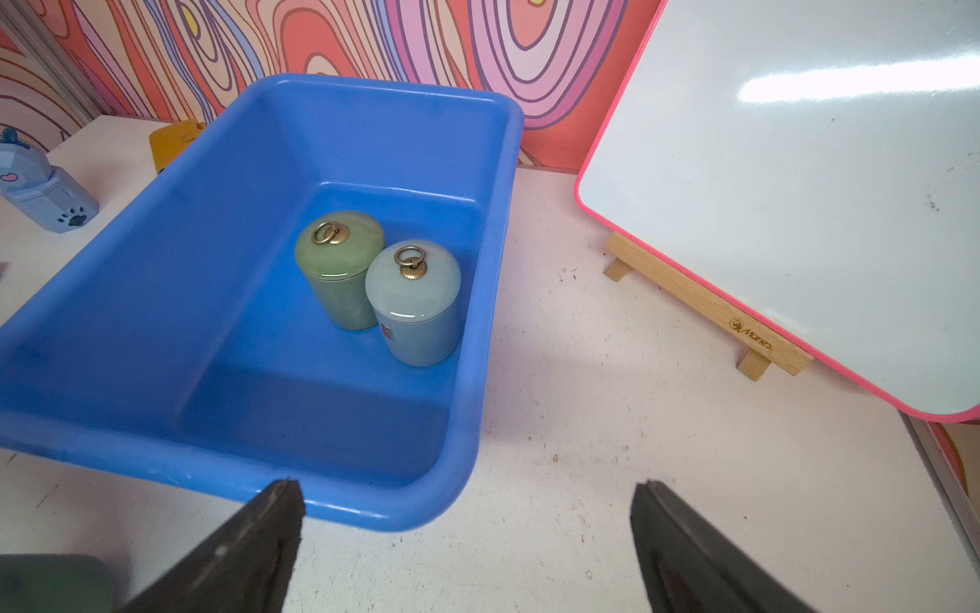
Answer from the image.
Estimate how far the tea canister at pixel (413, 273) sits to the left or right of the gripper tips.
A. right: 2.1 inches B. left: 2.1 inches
B
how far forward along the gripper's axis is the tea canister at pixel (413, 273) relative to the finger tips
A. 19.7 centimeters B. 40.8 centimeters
A
